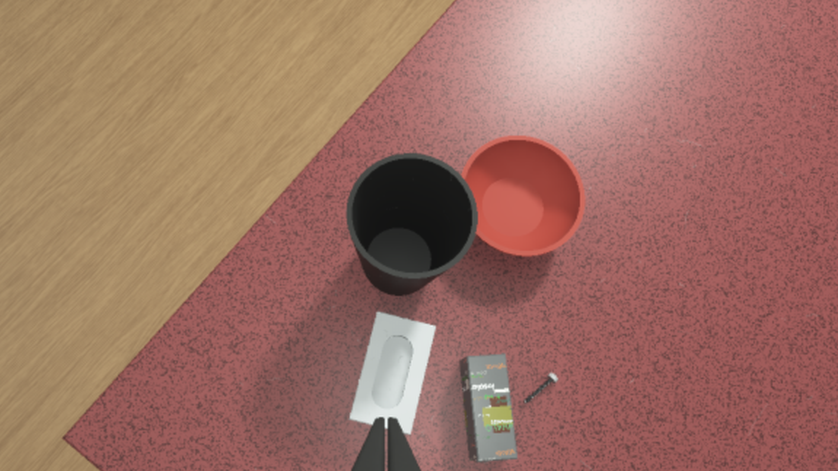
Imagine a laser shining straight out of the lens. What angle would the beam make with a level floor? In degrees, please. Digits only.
71
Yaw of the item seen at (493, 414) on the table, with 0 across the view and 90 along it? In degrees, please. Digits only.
85
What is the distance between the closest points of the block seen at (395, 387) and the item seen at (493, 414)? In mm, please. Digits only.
23
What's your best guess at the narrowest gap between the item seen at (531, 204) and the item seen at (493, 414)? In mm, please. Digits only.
64
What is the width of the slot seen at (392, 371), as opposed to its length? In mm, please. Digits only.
19
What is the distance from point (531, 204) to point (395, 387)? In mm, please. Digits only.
162
